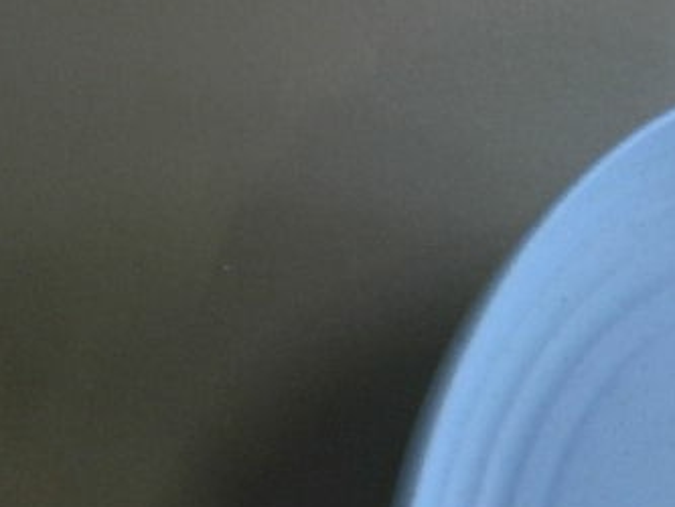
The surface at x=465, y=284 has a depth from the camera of 9 inches.
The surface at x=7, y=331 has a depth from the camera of 7 inches.
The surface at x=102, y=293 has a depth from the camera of 8 inches.
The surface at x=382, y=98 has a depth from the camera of 9 inches.
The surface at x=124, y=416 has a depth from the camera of 8 inches.
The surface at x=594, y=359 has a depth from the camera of 8 inches.
